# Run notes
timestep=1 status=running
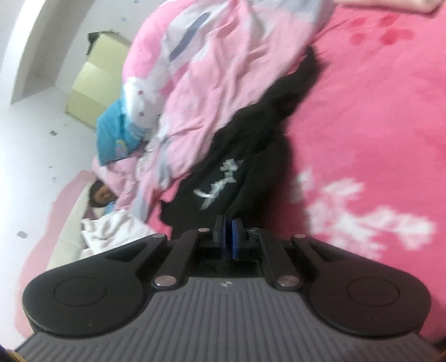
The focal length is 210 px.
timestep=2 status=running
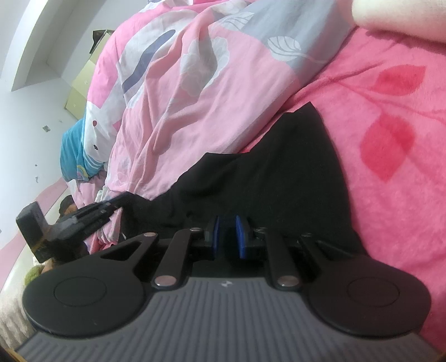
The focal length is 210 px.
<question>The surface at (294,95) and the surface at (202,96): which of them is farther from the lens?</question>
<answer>The surface at (202,96).</answer>
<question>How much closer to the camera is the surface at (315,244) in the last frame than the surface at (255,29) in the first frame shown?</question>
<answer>374 millimetres.</answer>
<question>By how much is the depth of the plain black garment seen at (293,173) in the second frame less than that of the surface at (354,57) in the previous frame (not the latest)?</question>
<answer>124 millimetres.</answer>
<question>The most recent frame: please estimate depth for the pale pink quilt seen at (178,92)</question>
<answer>Roughly 282 millimetres.</answer>
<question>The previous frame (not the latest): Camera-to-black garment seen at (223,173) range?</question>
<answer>Roughly 450 millimetres.</answer>
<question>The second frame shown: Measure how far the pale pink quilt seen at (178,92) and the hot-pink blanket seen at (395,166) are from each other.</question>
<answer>Roughly 279 millimetres.</answer>
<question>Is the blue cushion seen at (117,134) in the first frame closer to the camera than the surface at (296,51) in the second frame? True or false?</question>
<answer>False.</answer>
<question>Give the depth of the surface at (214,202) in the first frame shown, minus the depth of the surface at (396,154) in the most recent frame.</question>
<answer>333 millimetres.</answer>
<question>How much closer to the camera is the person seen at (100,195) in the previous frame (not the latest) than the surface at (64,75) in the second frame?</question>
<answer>851 millimetres.</answer>
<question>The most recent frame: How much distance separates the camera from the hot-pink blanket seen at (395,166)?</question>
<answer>Roughly 81 millimetres.</answer>
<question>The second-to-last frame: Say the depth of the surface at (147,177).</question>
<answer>Roughly 818 millimetres.</answer>
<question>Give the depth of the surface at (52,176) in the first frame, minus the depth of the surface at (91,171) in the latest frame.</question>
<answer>535 millimetres.</answer>
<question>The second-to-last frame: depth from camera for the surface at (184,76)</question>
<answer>Roughly 628 millimetres.</answer>
